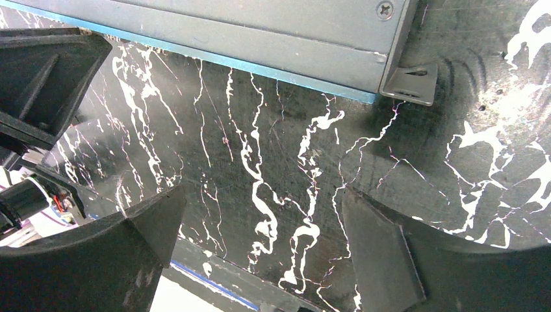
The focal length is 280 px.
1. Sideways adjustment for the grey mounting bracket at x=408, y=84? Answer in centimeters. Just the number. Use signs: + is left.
-6.7
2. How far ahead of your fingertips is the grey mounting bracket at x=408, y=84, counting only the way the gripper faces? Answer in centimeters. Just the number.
2.2
